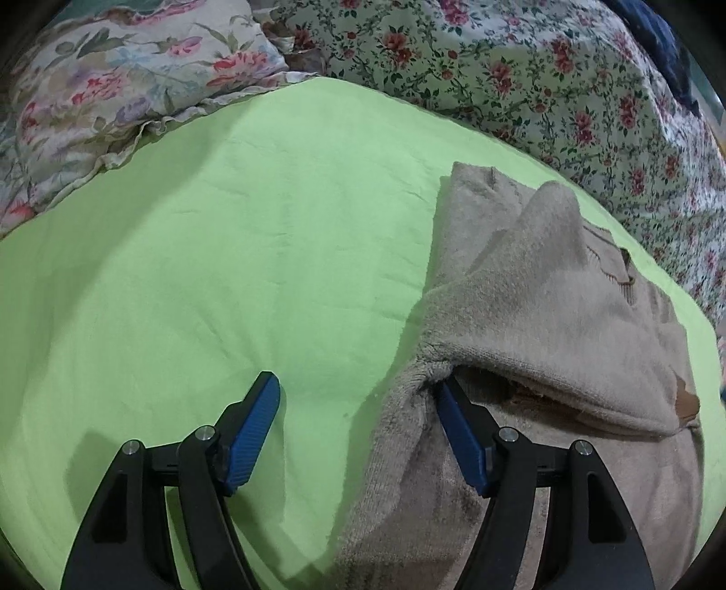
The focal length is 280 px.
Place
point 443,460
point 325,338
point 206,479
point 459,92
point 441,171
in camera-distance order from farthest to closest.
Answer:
point 459,92 → point 441,171 → point 325,338 → point 443,460 → point 206,479

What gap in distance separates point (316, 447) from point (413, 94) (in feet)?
1.322

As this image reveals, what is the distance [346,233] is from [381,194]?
5.0cm

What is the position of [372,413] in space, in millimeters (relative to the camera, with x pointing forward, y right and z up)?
(117, 6, -46)

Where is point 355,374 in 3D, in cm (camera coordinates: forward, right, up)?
(12.5, -0.1, -3.1)

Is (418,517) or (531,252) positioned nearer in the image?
(418,517)

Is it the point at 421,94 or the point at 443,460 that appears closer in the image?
the point at 443,460

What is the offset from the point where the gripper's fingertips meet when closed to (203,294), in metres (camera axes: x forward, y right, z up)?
(0.000, -0.080, 0.041)

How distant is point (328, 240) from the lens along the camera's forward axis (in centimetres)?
16.4

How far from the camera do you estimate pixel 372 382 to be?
12.5cm

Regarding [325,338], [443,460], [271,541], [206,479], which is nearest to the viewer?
[206,479]

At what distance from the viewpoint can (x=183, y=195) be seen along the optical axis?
0.541 feet

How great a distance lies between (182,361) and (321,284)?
0.264 ft

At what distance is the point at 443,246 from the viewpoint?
167 mm

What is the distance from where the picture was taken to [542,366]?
0.365ft

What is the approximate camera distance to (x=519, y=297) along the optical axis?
12.9 cm

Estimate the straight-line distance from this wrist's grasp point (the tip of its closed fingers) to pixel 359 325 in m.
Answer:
0.027

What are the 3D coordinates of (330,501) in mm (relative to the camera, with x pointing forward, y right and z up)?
(93, -11, -77)

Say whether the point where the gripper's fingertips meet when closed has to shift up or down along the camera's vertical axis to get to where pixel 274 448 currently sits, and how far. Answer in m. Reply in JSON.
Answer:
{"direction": "down", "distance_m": 0.022}

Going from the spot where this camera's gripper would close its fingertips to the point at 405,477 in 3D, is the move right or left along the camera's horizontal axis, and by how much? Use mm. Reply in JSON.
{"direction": "right", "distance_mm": 20}

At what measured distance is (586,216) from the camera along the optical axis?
0.905 feet

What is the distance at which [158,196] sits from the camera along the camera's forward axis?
16.1 cm

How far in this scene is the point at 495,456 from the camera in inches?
2.66

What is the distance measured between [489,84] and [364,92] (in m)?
0.164

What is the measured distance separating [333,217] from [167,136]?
0.210 metres

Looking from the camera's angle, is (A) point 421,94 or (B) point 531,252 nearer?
(B) point 531,252
